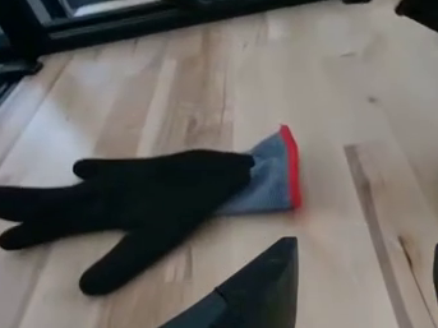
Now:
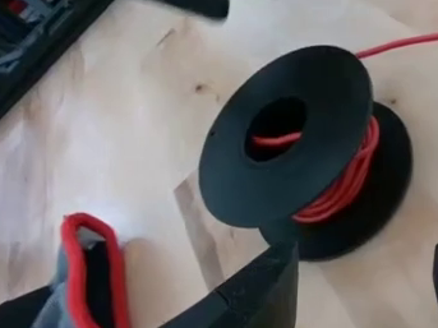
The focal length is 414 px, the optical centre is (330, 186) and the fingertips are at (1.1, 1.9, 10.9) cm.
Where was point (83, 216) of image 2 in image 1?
[287, 128]
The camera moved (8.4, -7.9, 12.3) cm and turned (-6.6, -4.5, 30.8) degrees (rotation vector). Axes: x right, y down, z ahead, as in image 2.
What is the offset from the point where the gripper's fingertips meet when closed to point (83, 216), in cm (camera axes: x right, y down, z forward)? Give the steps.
In image 1: (287, 128)
Lens distortion: small
With the camera's turn undone = (287, 128) rotated by (6.6, 4.5, -30.8) degrees = (281, 104)
Disparity in x = 281 − 83 = 198 px
Pixels from centre = 281 − 330 = -49 px
Depth = (focal length × move right − pixels from centre × move ahead) / disparity = (414 × 8.4 − (-49) × 12.3) / 198 = (3477.6 − (-602.7)) / 198 = 4080.3 / 198 = 20.6 cm
Right of the camera = (x − centre x) × depth / focal length = (83 − 330) × 20.6 / 414 = -12.3 cm
Down from the camera = (y − centre y) × depth / focal length = (216 − 186) × 20.6 / 414 = 1.5 cm
From the fingertips = (right, down, depth) − fingertips = (-12.3, 1.5, 20.6) − (1.1, 1.9, 10.9) = (-13.4, -0.4, 9.7) cm
Would the fingertips close on that exact spot? no
